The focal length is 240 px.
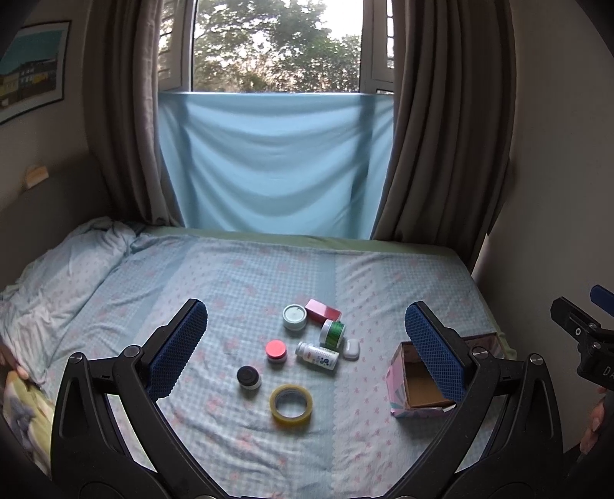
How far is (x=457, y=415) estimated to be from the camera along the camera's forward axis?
4.5 cm

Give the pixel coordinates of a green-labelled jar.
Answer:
[332, 333]

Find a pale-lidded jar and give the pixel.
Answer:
(294, 317)

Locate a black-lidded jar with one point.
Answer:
(248,377)

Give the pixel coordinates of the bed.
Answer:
[403,276]

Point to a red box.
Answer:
(323, 310)

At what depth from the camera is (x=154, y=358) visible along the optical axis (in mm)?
71

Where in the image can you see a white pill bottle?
(317, 356)

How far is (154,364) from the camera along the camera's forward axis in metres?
0.068
